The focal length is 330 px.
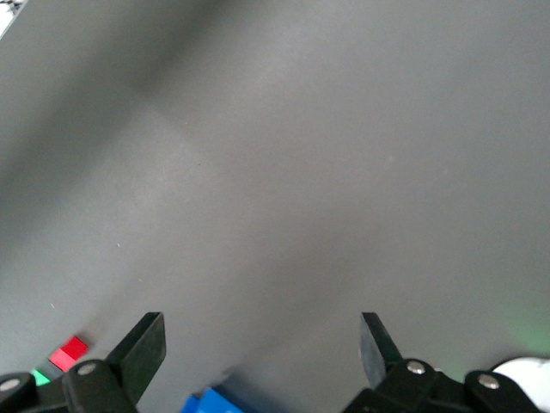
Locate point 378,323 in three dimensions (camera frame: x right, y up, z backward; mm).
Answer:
(42, -48, -137)

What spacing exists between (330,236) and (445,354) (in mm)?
313

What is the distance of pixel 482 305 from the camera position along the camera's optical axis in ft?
1.848

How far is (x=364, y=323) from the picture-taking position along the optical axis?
138mm

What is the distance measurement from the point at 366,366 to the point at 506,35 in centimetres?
50.7

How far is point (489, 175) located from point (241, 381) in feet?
1.814

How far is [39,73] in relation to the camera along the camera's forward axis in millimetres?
470

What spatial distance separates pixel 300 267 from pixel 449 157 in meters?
0.284

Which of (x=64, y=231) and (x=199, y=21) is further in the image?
(x=64, y=231)

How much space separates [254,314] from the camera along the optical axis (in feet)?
1.893

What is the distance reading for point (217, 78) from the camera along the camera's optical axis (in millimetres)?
468

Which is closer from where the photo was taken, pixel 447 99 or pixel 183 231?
pixel 447 99

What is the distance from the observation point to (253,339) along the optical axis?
0.592 meters

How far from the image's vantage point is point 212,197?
0.518 m

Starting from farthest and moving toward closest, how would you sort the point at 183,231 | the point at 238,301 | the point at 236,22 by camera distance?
the point at 238,301
the point at 183,231
the point at 236,22

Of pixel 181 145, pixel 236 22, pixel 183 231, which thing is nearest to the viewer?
pixel 236 22

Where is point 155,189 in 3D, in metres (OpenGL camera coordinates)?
(-0.190, 0.028, -0.516)

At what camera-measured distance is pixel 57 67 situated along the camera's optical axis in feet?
1.534

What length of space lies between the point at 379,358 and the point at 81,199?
1.765 ft

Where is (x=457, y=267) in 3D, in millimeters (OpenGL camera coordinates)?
(297, -98, -544)

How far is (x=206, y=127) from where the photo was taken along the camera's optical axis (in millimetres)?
488

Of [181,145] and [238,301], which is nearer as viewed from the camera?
[181,145]

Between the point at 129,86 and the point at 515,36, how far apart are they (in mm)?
537
